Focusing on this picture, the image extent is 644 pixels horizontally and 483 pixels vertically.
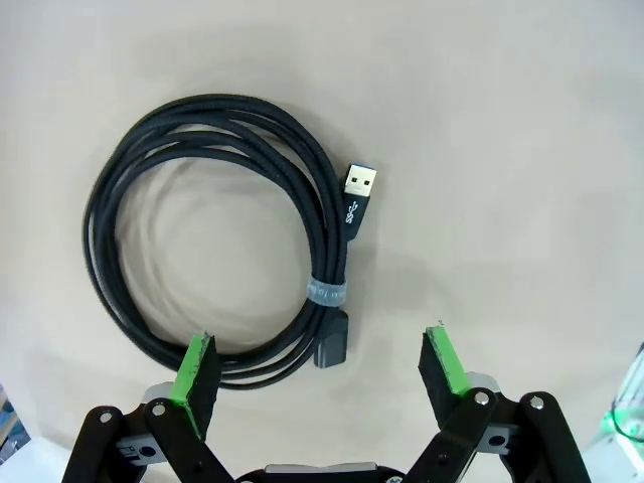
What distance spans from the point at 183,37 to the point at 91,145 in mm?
82

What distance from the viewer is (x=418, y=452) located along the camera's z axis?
21.9cm

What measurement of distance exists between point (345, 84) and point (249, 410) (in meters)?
0.202

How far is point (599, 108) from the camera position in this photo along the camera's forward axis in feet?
0.437

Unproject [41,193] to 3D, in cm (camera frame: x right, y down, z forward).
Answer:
(-18.5, -3.6, 19.0)

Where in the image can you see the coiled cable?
(217,236)

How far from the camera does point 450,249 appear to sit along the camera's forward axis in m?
0.169

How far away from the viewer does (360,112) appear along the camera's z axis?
15.3 cm

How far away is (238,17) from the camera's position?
144mm

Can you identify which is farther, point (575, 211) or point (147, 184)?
point (147, 184)

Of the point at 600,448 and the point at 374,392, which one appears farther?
the point at 600,448

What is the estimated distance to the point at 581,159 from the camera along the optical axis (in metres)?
0.144

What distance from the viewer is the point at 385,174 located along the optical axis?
161mm

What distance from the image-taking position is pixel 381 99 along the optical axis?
0.150 meters

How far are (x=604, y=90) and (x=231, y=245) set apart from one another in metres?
0.209

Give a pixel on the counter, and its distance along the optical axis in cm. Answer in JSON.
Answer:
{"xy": [522, 151], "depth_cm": 14.8}

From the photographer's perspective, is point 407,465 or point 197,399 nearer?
point 197,399

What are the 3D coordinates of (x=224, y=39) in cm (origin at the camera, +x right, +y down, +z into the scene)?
(-4.5, -9.8, 14.8)

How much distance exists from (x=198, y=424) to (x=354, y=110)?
139 millimetres
